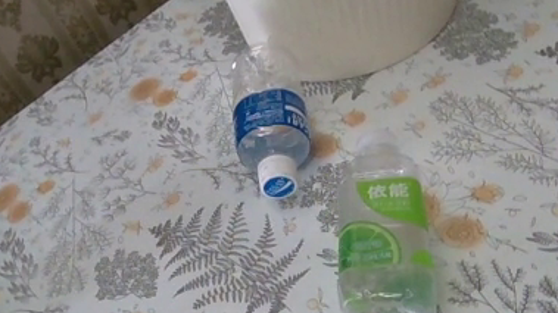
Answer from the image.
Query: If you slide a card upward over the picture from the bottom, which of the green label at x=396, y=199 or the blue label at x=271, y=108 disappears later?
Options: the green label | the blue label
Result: the blue label
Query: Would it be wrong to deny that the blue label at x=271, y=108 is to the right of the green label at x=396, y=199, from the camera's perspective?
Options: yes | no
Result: no
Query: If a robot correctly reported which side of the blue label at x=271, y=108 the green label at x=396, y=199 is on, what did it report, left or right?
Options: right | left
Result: right
